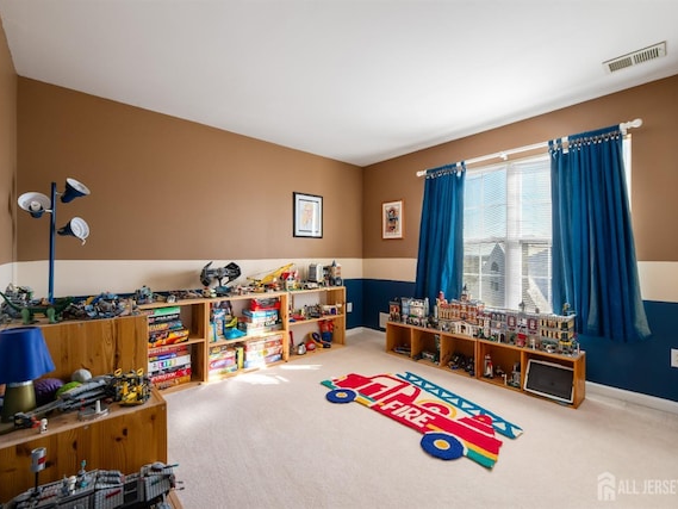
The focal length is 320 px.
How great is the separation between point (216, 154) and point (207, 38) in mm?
1520

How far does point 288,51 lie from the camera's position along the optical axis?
2.17 m

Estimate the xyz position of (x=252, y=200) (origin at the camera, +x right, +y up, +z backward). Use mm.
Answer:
(-1004, 620, -3737)

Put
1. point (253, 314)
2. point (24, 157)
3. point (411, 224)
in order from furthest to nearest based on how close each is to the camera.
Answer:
1. point (411, 224)
2. point (253, 314)
3. point (24, 157)

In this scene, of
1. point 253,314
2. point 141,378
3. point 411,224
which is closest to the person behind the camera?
point 141,378

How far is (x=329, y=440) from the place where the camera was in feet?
6.88

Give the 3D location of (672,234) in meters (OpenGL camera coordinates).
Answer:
(2.51, 0.15, -2.40)

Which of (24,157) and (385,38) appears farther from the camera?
(24,157)

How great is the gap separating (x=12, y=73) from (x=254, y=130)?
1861mm

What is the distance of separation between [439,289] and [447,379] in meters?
1.04

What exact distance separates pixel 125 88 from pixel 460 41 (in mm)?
2601

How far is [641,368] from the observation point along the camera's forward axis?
8.24 feet

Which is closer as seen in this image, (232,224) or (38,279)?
(38,279)

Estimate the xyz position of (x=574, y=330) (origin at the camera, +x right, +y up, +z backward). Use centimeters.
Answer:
(201, -65, -273)

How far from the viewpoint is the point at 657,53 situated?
213cm

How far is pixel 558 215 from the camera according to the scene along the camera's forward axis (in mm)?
2862

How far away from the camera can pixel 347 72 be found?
7.89 feet

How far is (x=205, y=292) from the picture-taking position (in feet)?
10.6

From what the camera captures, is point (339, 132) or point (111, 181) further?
point (339, 132)

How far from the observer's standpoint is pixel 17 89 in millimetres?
2460

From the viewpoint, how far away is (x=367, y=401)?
2.61m

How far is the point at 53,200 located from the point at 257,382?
2134 mm

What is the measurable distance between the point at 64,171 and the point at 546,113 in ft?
14.0
